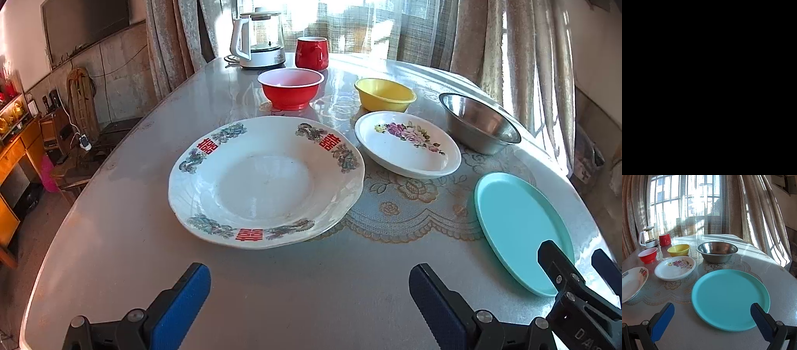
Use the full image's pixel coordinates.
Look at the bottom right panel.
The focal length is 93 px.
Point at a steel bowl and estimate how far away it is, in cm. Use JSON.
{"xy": [717, 251], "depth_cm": 42.6}
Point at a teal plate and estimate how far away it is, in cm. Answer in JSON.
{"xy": [730, 298], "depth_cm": 22.7}
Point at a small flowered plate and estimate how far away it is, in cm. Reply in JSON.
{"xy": [675, 268], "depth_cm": 33.4}
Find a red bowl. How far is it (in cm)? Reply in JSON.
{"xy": [648, 255], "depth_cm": 35.0}
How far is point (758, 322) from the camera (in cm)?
7.9
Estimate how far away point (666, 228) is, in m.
0.923
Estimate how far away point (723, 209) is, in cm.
92.3
